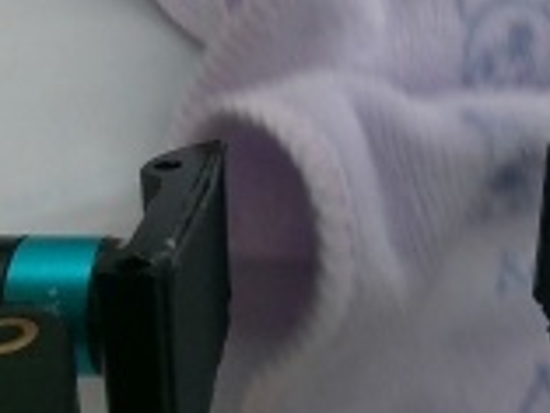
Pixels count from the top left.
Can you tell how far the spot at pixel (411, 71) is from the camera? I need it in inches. 4.9in.
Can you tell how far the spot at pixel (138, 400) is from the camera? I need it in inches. 2.9in.
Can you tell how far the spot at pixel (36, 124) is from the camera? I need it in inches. 5.4in.
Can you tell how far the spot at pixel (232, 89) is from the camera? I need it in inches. 4.5in.
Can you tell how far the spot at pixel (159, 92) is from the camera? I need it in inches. 5.8in.
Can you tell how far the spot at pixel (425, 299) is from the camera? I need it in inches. 4.4in.
